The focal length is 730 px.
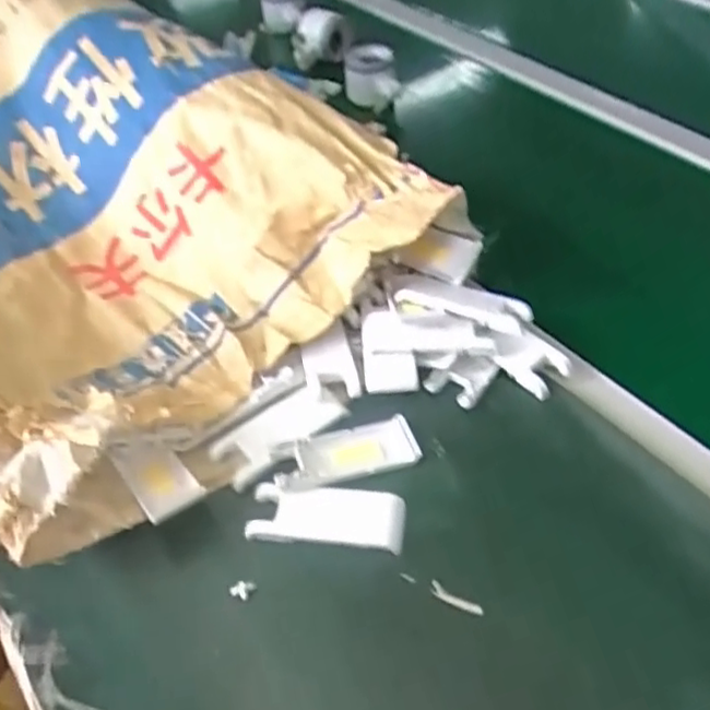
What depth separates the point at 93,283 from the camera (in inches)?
25.05

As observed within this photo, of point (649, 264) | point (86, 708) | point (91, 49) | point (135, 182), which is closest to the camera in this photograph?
point (86, 708)

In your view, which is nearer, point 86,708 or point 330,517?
point 86,708

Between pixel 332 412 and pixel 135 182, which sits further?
pixel 135 182

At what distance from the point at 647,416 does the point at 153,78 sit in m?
0.522

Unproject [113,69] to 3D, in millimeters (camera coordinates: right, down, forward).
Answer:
(-225, -266, 676)

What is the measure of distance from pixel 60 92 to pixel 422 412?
0.489 metres

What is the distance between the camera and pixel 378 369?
1.859 feet

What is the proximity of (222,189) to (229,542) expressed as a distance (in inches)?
11.38

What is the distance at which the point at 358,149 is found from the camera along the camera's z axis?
2.007ft

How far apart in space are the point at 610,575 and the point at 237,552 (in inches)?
9.52

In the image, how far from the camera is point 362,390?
0.567 meters

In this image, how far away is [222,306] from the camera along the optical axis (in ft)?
2.016

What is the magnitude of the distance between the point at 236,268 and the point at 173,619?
0.281 meters

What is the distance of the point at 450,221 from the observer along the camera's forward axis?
0.604 meters

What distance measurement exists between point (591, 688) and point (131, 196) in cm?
52.1

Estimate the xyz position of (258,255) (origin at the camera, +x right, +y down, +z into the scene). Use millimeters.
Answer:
(-80, -83, 605)

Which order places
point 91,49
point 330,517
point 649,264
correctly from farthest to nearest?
point 649,264
point 91,49
point 330,517

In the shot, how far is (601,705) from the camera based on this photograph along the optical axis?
0.407m

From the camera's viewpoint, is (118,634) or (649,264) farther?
(649,264)

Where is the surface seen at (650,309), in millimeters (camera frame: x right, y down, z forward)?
(547, -84, 1345)

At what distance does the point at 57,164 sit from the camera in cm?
69.2

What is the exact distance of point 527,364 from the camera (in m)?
0.564
